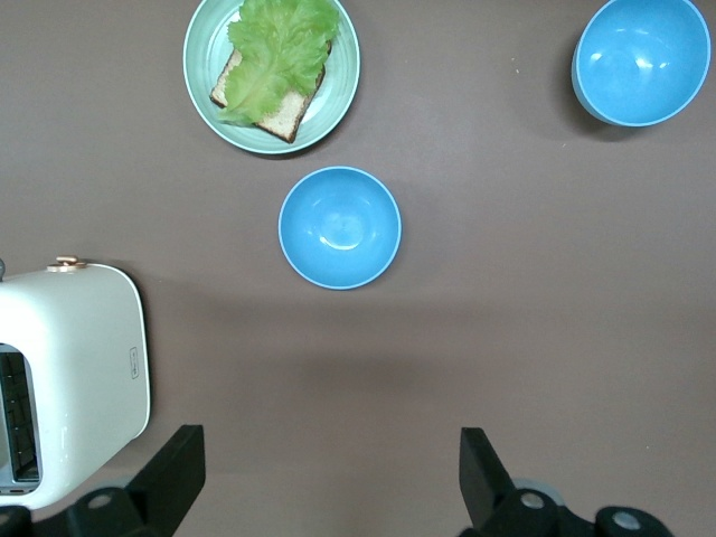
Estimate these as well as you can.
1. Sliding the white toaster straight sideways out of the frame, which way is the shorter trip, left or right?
Left
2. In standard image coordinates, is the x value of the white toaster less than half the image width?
Yes
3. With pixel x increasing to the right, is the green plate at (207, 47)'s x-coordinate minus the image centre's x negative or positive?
Negative
